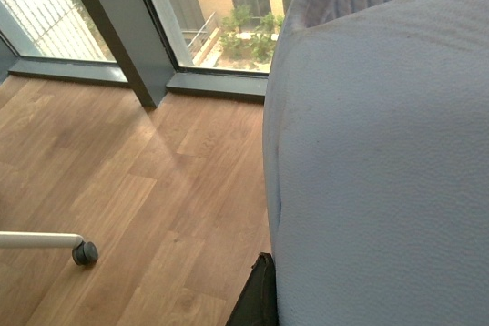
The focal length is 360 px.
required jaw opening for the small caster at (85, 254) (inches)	2.2
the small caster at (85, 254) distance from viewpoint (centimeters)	84.5
